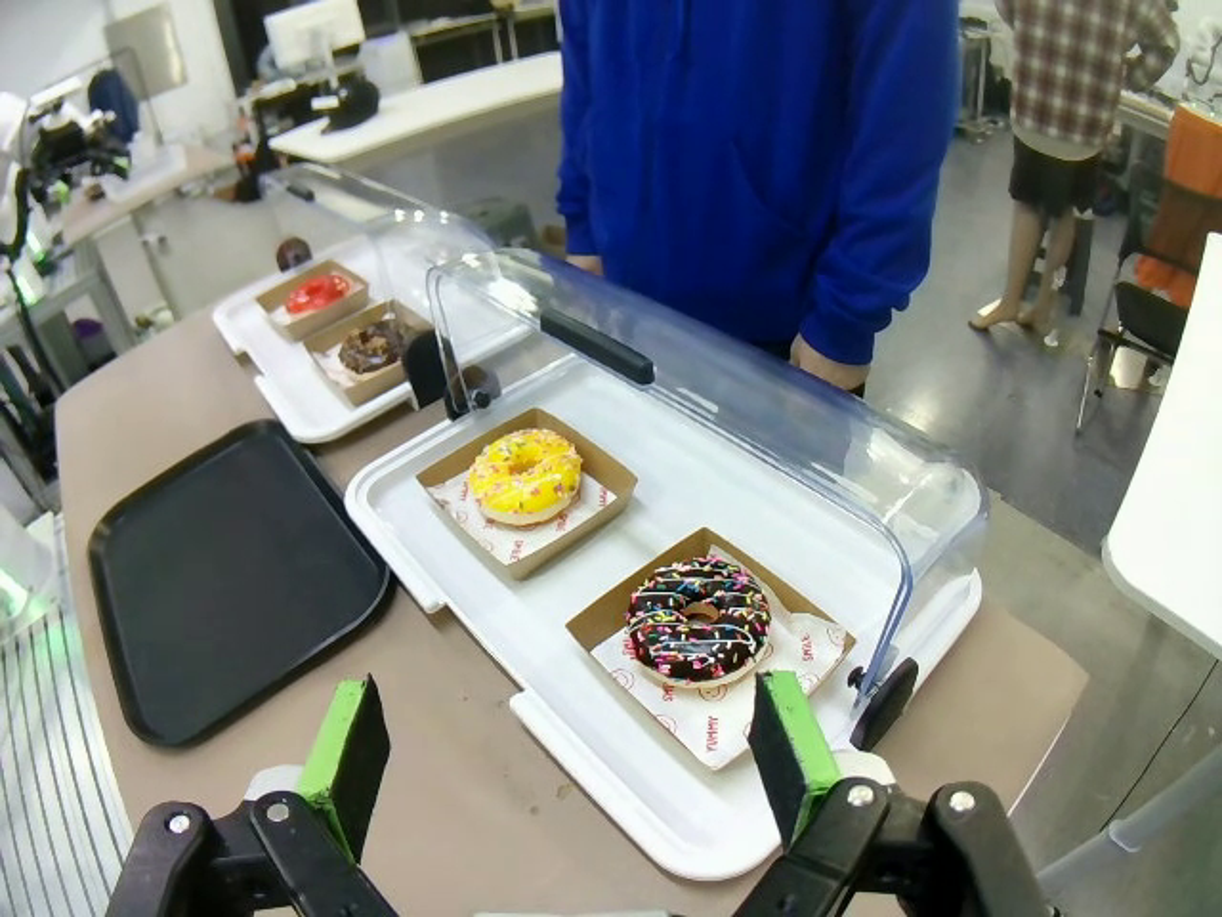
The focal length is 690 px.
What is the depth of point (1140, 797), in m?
0.95
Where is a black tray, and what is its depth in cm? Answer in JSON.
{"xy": [235, 572], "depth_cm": 54.8}
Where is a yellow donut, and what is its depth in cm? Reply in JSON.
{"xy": [524, 478], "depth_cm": 54.3}
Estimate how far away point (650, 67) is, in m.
0.59
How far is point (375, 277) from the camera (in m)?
0.93
